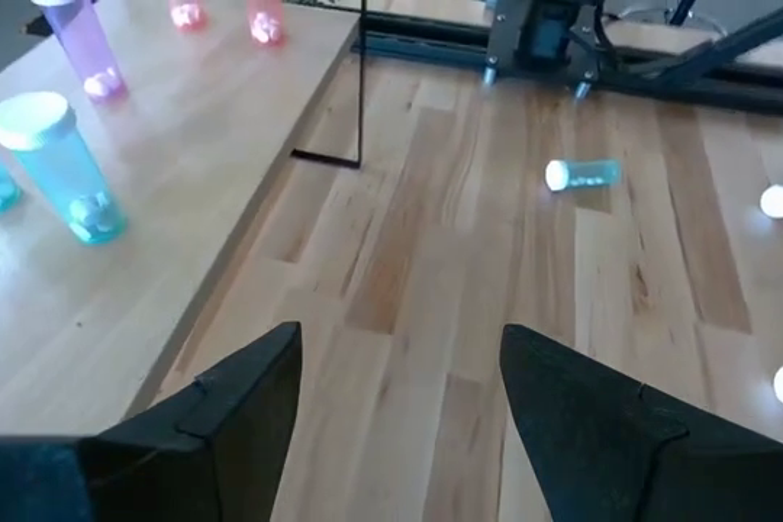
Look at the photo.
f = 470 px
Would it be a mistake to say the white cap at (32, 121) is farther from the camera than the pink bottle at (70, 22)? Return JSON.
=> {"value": "yes"}
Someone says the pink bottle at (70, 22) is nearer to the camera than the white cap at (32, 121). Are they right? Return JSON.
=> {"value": "no"}
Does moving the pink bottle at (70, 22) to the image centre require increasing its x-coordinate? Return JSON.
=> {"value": "yes"}
